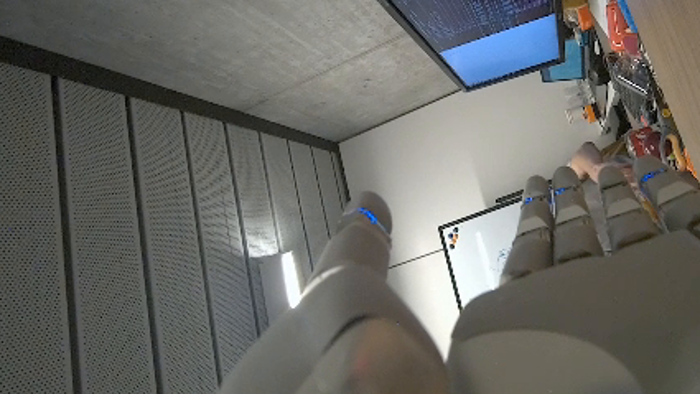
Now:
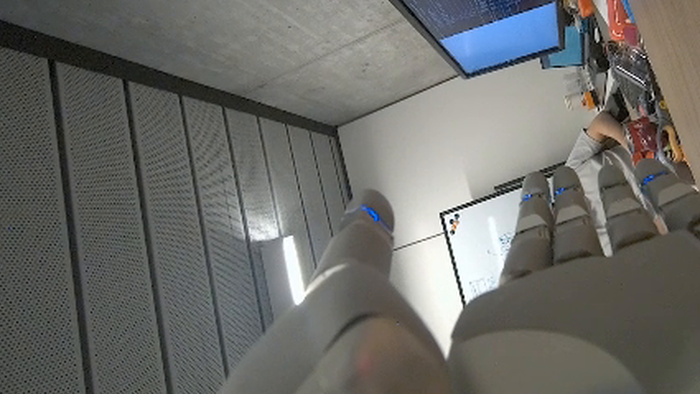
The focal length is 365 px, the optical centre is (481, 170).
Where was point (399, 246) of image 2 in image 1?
[398, 262]
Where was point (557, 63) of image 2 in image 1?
[558, 76]
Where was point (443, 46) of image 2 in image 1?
[443, 59]
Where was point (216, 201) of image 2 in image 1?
[214, 213]
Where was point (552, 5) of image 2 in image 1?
[551, 17]
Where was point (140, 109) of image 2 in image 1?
[141, 124]
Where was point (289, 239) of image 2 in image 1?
[288, 255]
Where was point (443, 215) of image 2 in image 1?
[443, 228]
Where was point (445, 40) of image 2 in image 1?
[444, 53]
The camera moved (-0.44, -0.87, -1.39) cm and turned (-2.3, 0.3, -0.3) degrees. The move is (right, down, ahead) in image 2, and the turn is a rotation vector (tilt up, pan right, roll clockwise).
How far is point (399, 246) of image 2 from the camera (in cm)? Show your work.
In image 1: (398, 262)
Lens distortion: small, but non-square pixels can throw off triangulation
Estimated depth ≈ 238.1 cm
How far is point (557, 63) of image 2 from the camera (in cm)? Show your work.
In image 1: (558, 76)
Lens distortion: small, but non-square pixels can throw off triangulation
Estimated depth ≈ 187.6 cm
